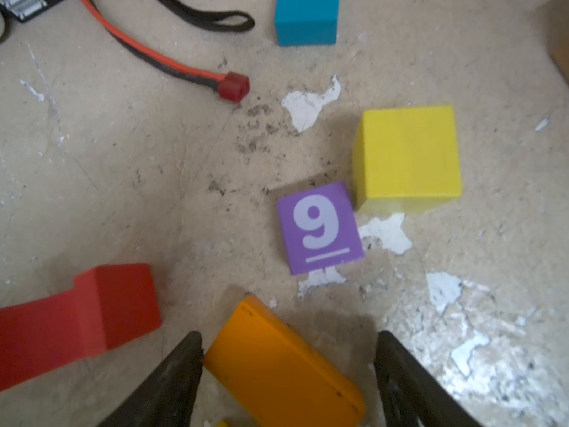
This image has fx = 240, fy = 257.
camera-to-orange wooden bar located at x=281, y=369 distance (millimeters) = 90
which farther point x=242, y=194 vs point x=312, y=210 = point x=242, y=194
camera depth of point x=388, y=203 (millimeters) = 85
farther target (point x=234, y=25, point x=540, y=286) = point x=234, y=25
